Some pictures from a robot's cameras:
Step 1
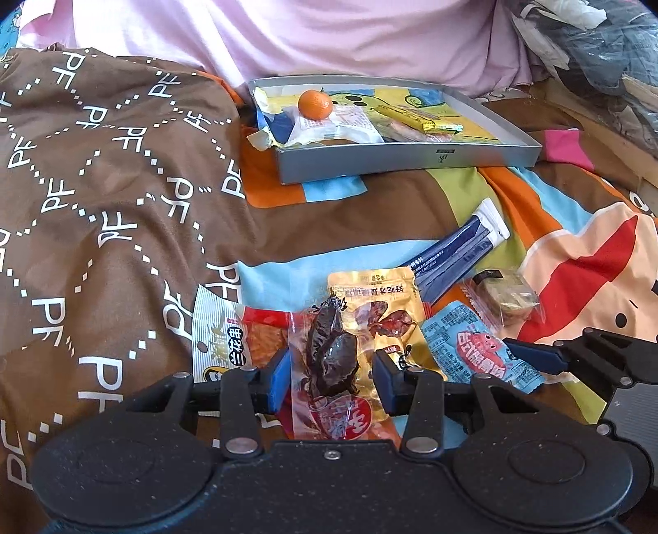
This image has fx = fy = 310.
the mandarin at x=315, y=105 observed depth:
26.4 centimetres.
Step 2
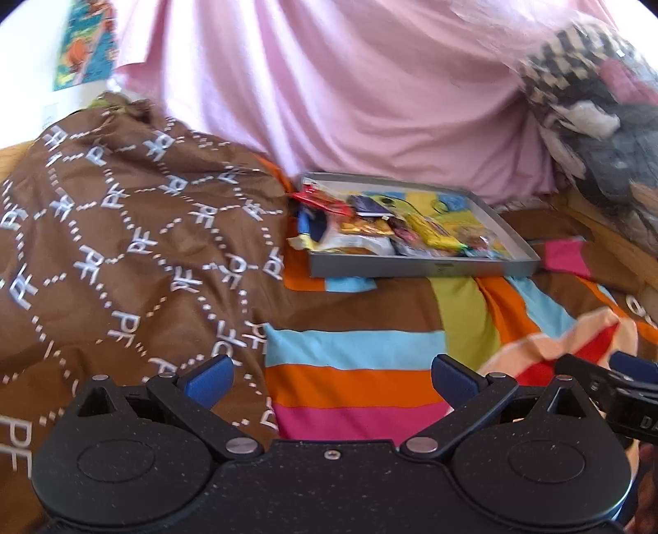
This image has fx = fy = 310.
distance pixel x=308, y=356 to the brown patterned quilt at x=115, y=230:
23.3 centimetres.
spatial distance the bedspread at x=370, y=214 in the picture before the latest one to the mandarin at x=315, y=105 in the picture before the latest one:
12.3 centimetres.
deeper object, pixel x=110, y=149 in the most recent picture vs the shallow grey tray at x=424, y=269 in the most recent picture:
The shallow grey tray at x=424, y=269 in the most recent picture.
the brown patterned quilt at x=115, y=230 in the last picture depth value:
25.1 centimetres.
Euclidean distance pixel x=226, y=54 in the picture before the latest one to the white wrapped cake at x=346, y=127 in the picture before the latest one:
24.1 centimetres.
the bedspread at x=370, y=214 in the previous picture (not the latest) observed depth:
26.4 centimetres.
